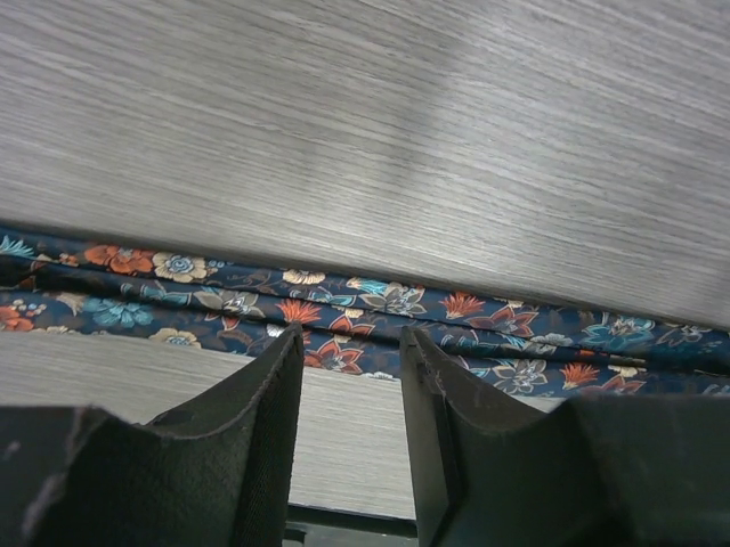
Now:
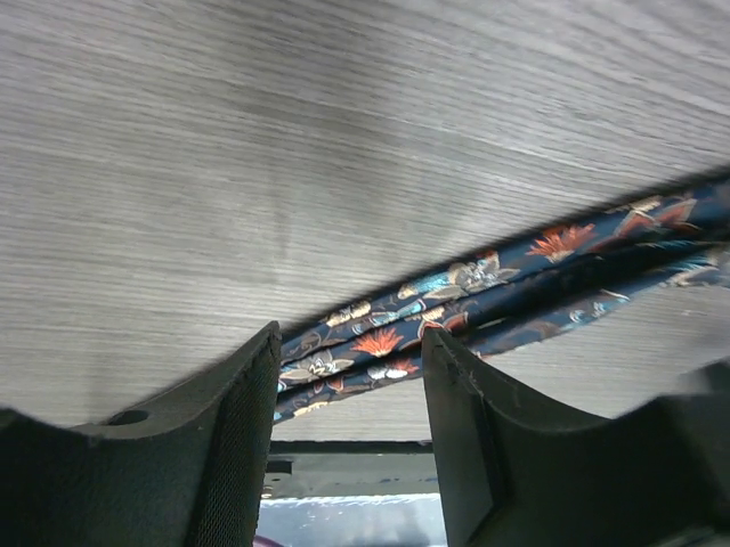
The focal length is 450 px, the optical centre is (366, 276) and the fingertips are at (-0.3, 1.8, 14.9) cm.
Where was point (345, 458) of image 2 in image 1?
[351, 534]
